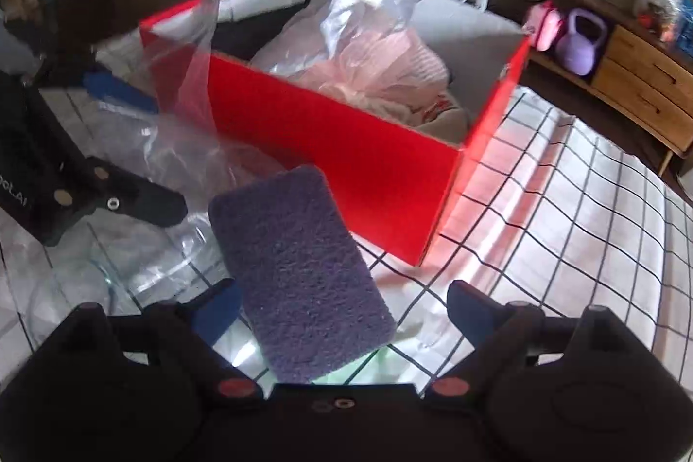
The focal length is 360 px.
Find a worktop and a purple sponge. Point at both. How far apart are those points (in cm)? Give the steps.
Worktop: at (572, 257), depth ≈ 24.7 cm
Purple sponge: at (300, 272), depth ≈ 18.1 cm
Gap in the image plane ≈ 20.5 cm
Depth gap = 24.7 - 18.1 = 6.6 cm
Straight-line distance = √(gap in the image plane² + depth gap²) = √(20.5² + 6.6²) = 21.5 cm
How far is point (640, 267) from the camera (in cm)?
23.8
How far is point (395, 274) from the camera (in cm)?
23.2
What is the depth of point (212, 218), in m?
0.183
